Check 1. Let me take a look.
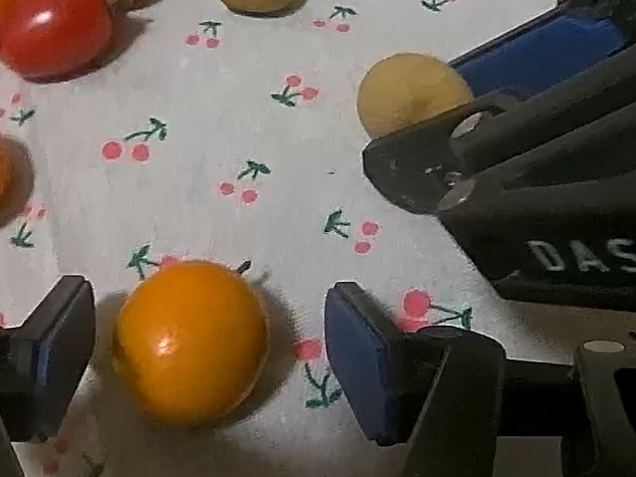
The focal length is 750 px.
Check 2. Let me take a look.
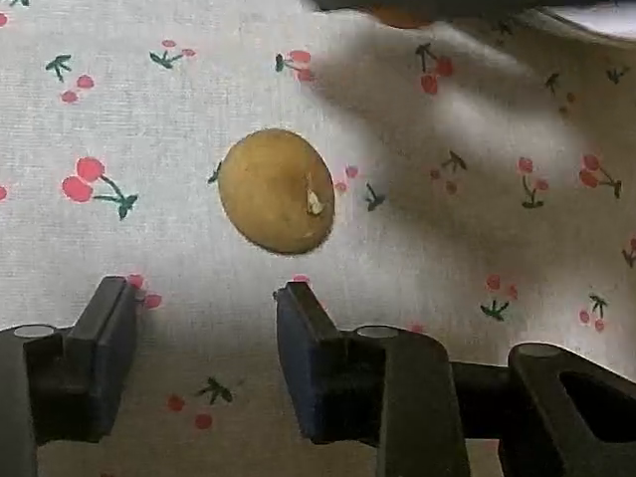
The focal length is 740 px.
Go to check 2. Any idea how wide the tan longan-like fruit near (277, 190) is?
Best guess: 3 centimeters.
